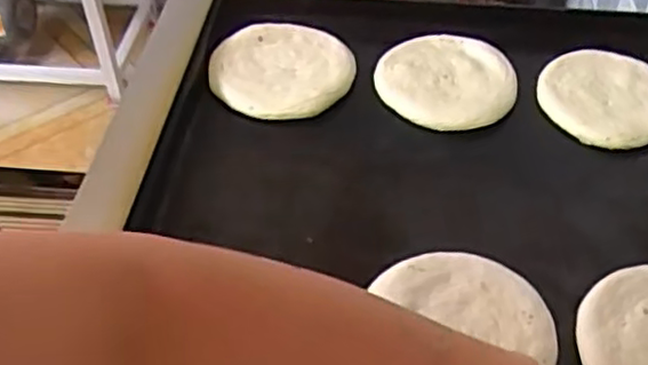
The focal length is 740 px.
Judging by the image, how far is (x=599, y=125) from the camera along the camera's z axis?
24.66 inches

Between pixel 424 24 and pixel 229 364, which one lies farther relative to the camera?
pixel 424 24

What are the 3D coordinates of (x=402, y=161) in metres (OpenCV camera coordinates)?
(0.067, -0.017, 0.621)

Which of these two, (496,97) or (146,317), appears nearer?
(146,317)

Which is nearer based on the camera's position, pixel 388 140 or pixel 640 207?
pixel 640 207

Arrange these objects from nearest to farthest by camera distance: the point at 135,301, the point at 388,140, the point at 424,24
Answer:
the point at 135,301 → the point at 388,140 → the point at 424,24

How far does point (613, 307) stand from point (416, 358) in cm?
21.0

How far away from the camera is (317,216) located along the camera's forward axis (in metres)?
0.580

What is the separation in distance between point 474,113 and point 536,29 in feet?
0.539

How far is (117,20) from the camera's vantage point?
2.186 metres

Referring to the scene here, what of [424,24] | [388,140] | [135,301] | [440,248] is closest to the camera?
[135,301]

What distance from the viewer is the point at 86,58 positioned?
1969 mm

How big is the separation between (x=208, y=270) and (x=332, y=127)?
13.53 inches

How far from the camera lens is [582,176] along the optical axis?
0.601 metres

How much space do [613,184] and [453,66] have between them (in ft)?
0.605

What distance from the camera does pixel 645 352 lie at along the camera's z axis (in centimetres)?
47.1

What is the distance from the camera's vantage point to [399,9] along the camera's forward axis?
0.743m

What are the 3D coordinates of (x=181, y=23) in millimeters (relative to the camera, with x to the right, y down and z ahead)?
(-131, -148, 700)

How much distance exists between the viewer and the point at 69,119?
6.430ft

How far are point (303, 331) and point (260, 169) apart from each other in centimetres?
30.5

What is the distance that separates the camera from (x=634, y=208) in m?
0.581

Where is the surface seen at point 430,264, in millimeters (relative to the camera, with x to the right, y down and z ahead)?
(76, 58, 523)

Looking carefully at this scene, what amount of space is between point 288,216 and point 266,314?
0.810 ft
